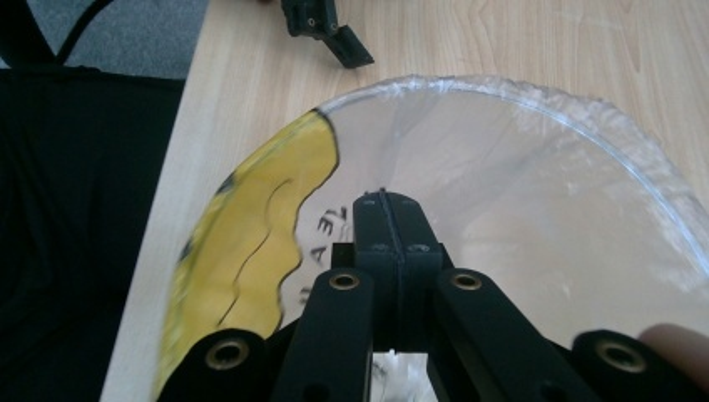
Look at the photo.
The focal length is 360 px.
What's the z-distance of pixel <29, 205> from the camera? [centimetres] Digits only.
32.1
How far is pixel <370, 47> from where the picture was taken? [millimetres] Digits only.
318
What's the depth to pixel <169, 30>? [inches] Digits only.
40.6
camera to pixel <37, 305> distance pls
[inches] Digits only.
12.3
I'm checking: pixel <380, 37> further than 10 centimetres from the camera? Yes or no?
Yes
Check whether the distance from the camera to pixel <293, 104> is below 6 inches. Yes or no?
No
